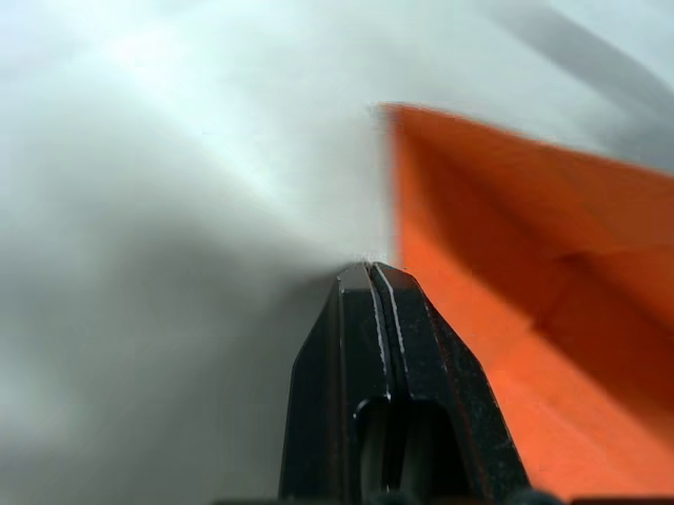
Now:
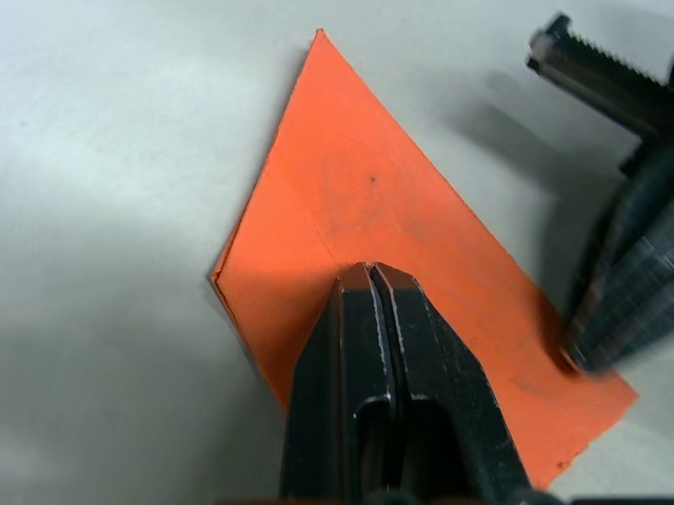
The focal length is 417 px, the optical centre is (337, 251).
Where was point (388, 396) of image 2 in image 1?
on the gripper
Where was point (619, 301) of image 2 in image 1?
out of view
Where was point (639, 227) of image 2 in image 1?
out of view
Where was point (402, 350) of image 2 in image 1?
on the gripper
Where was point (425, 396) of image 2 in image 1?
on the gripper
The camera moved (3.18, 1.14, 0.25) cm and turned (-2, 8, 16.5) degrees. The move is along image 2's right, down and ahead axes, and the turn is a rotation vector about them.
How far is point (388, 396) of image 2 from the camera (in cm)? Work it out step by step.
In image 1: it moves with the camera, so can't triangulate
Depth ≈ 6.0 cm
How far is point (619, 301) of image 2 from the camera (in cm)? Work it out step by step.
In image 1: out of view, so can't triangulate
Depth ≈ 9.3 cm
